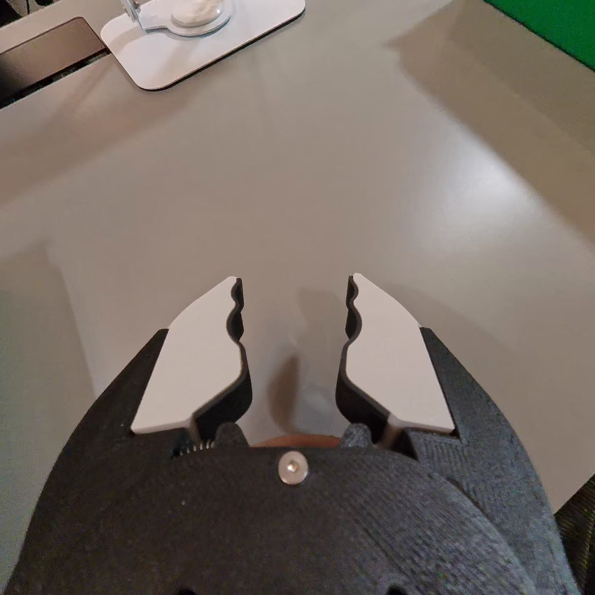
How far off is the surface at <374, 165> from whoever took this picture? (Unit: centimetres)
21.9 centimetres, roughly.

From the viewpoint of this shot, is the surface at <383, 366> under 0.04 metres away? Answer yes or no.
no

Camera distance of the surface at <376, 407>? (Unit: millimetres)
The depth is 65 millimetres.

